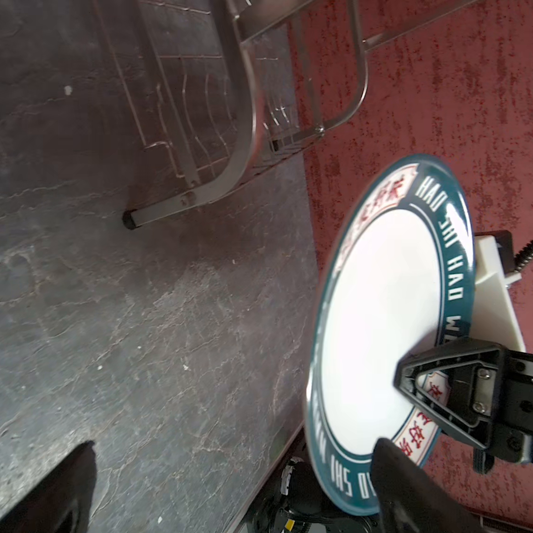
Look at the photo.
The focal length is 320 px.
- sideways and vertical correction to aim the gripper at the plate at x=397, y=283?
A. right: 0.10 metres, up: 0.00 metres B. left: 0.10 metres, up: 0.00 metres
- A
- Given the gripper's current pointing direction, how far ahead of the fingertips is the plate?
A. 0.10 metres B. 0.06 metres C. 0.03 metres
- A
